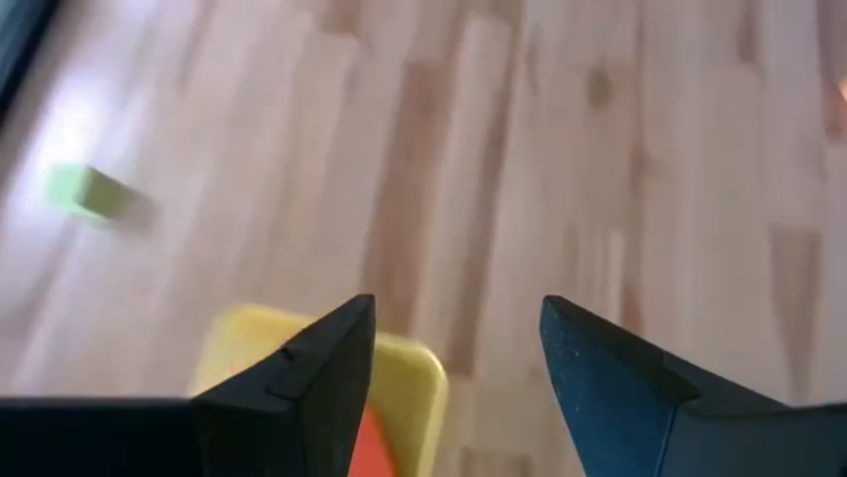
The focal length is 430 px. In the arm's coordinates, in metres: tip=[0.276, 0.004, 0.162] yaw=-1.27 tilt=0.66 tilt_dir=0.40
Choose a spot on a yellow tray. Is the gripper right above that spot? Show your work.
Yellow tray: at (406, 395)
Where the gripper would land: (466, 355)
Gap right in the image ≈ -0.039 m
Gap up in the image ≈ -0.025 m
Image right, in the arm's axes = (cos(yaw), sin(yaw)) = (cos(-1.27), sin(-1.27)) = (0.296, -0.955)
Image up, in the arm's axes = (-sin(yaw), cos(yaw)) = (0.955, 0.296)
Move = gap right · image right + gap up · image up = -0.039 · (0.296, -0.955) + (-0.025) · (0.955, 0.296) = (-0.035, 0.030) m
Goal = tip + move = (0.276, 0.004) + (-0.035, 0.030) = (0.241, 0.034) m
Length of the move = √((-0.035)² + 0.030²) = 0.046 m
Lined up (within 0.02 m)? 0.046 ≥ 0.02, so no
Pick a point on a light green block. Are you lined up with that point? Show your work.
Light green block: at (84, 191)
Where the gripper would land: (466, 355)
Gap right in the image ≈ -0.271 m
Gap up in the image ≈ 0.115 m
Image right, in the arm's axes = (cos(yaw), sin(yaw)) = (cos(-1.27), sin(-1.27)) = (0.296, -0.955)
Image up, in the arm's axes = (-sin(yaw), cos(yaw)) = (0.955, 0.296)
Move = gap right · image right + gap up · image up = -0.271 · (0.296, -0.955) + 0.115 · (0.955, 0.296) = (0.030, 0.293) m
Goal = tip + move = (0.276, 0.004) + (0.030, 0.293) = (0.306, 0.297) m
Length of the move = √(0.030² + 0.293²) = 0.295 m
Lined up (within 0.02 m)? 0.295 ≥ 0.02, so no
